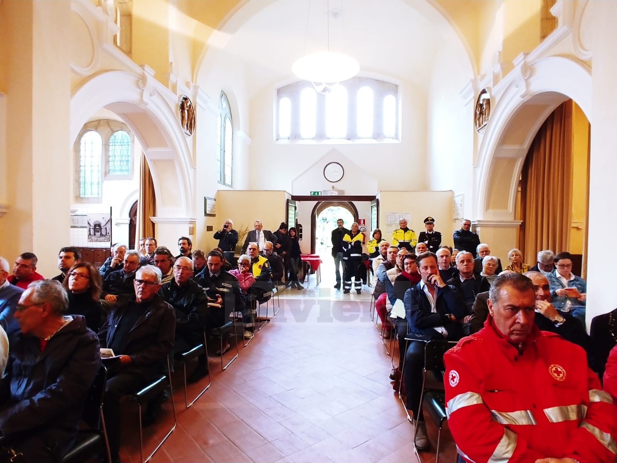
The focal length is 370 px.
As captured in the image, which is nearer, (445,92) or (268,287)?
(268,287)

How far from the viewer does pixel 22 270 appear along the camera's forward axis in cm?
318

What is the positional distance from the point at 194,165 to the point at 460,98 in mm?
6325

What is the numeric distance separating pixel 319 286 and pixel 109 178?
8050 millimetres

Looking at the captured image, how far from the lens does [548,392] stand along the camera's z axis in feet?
4.88

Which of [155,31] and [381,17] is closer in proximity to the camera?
[155,31]

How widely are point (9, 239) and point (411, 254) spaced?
422cm

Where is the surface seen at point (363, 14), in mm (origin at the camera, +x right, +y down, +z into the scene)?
(1417, -5556, 9414)

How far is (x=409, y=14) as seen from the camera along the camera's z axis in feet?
30.9

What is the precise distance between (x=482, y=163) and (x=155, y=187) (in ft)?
22.3

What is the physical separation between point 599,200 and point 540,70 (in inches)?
113

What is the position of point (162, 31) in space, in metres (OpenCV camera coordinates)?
(-2.73, -3.74, 6.88)

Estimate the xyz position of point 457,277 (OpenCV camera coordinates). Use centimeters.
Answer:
(146, 45, 362)

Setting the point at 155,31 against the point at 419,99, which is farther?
the point at 419,99

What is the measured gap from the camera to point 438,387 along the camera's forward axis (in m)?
3.22

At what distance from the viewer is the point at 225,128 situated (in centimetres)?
1102

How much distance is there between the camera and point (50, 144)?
3965mm

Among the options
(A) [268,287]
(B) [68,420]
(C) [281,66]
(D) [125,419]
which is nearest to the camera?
(B) [68,420]

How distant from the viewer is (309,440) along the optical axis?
261 centimetres

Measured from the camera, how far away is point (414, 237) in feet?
26.5

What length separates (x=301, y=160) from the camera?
12898mm

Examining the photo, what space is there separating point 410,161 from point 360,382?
403 inches

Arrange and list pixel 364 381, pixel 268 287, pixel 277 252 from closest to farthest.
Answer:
1. pixel 364 381
2. pixel 268 287
3. pixel 277 252
